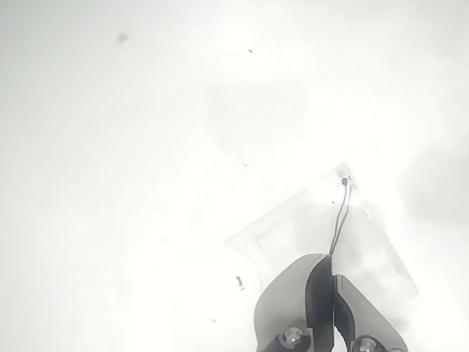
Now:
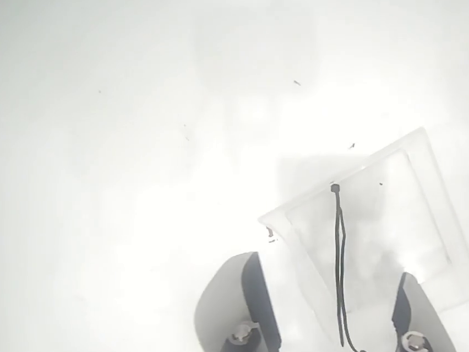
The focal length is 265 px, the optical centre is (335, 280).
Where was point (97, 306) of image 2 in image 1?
out of view
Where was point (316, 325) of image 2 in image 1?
hidden
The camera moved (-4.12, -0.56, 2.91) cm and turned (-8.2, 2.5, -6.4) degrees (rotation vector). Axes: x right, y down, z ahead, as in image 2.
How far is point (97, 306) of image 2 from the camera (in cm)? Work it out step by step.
Same point in image 1: out of view, so can't triangulate
Depth by eye ≈ 21.7 cm
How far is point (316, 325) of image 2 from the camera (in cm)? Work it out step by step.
Same point in image 1: hidden, so can't triangulate
Depth by eye ≈ 20.4 cm
